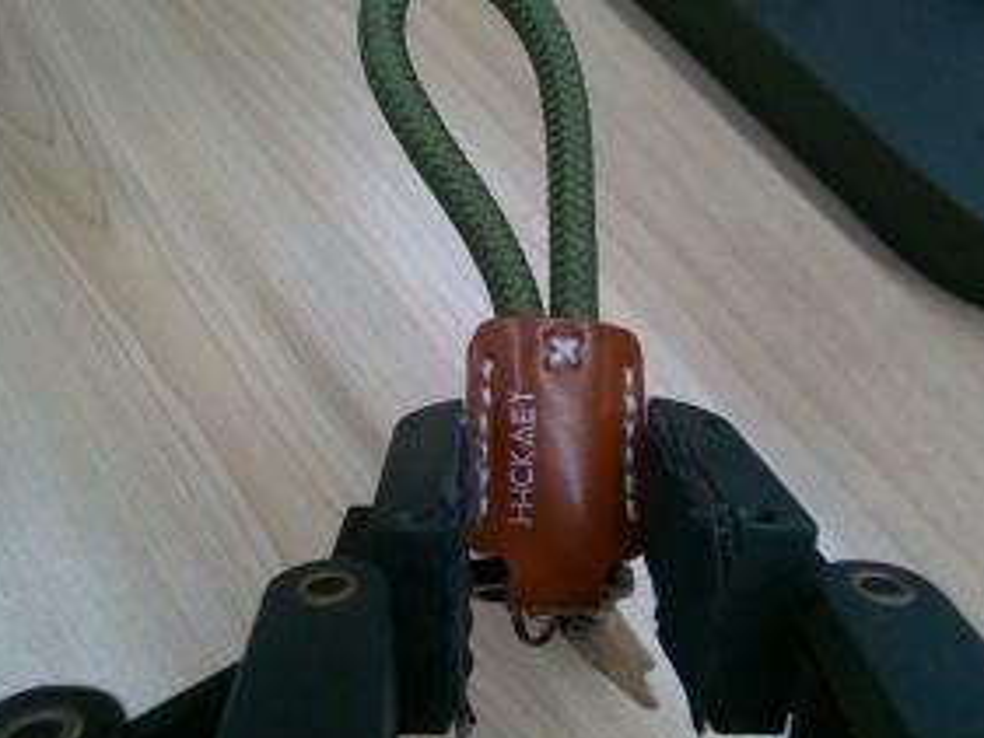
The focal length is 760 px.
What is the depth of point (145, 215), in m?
0.237
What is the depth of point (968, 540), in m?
0.199
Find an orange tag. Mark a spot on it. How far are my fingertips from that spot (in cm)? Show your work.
Where the fingertips would meet: pixel (552, 463), depth ≈ 11.2 cm
Orange tag: pixel (558, 403), depth ≈ 9.8 cm
Forward = object depth - fingertip depth = 9.8 - 11.2 = -1.4 cm
Right of the fingertips ≈ 0.0 cm
Down from the fingertips ≈ -0.8 cm
Total distance = sqrt(forward^2 + right^2 + down^2) = sqrt((-1.4)^2 + 0.0^2 + (-0.8)^2) = 1.6 cm
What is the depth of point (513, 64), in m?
0.250
